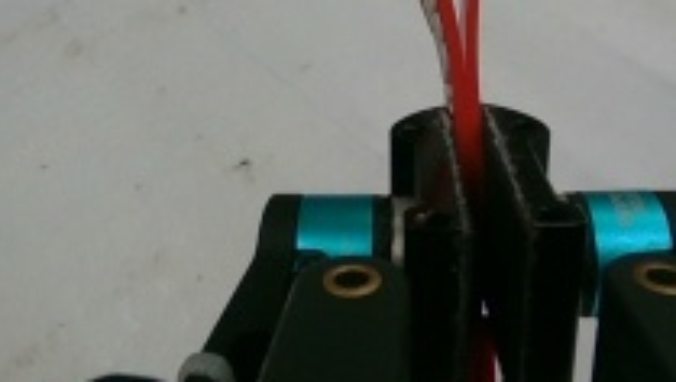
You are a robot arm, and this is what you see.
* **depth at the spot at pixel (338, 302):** 7 cm
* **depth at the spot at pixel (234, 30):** 34 cm
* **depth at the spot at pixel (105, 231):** 28 cm
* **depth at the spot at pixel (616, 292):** 7 cm
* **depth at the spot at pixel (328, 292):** 7 cm
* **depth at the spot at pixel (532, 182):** 8 cm
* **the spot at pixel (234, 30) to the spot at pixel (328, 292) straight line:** 29 cm
